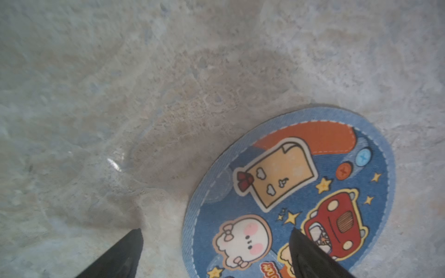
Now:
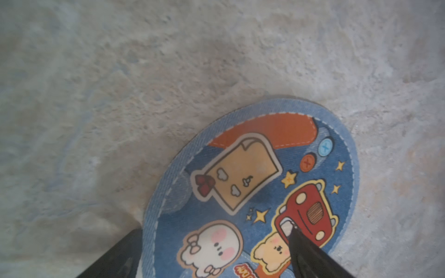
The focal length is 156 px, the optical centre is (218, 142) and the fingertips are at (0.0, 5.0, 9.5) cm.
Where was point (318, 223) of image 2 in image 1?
[347, 232]
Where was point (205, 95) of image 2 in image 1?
[258, 99]
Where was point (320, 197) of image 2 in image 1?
[352, 207]
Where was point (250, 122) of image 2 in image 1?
[293, 127]
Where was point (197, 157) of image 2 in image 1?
[241, 156]
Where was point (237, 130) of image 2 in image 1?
[280, 134]
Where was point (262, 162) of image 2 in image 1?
[299, 166]
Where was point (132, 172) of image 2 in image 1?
[187, 163]
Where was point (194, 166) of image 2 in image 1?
[237, 163]
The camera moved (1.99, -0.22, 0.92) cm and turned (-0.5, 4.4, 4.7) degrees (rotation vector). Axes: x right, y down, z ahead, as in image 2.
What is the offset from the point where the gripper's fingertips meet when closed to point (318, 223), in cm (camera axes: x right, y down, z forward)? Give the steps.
Match in image 1: (347, 232)
Lens distortion: small
With the camera's turn undone = (347, 232) rotated by (0.5, -4.4, -4.7) degrees = (334, 215)
Disparity in x = 334 − 318 = 16 px
Pixels from centre = 334 − 218 = 116 px
Depth = (focal length × move right − pixels from centre × move ahead) ÷ disparity = (156 × 1.99 − 116 × 0.92) ÷ 16 = (310.44 − 106.72) ÷ 16 = 203.72 ÷ 16 = 12.7 cm
Right of the camera ≈ 8.2 cm
Down from the camera ≈ 6.2 cm
Offset = (right, down, depth) − fingertips = (8.2, 6.2, 12.7) − (0.0, 5.0, 9.5) = (8.2, 1.2, 3.2) cm
Would closing now pinch that exact spot? no
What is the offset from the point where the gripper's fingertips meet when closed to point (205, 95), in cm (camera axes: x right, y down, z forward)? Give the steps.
Match in image 1: (258, 99)
Lens distortion: small
With the camera's turn undone = (258, 99) rotated by (0.5, -4.4, -4.7) degrees = (242, 96)
Disparity in x = 242 − 205 = 37 px
Pixels from centre = 242 − 218 = 24 px
Depth = (focal length × move right − pixels from centre × move ahead) ÷ disparity = (156 × 1.99 − 24 × 0.92) ÷ 37 = (310.44 − 22.08) ÷ 37 = 288.36 ÷ 37 = 7.8 cm
Right of the camera ≈ -0.6 cm
Down from the camera ≈ -2.2 cm
Offset = (right, down, depth) − fingertips = (-0.6, -2.2, 7.8) − (0.0, 5.0, 9.5) = (-0.6, -7.2, -1.7) cm
Would closing now pinch that exact spot? no
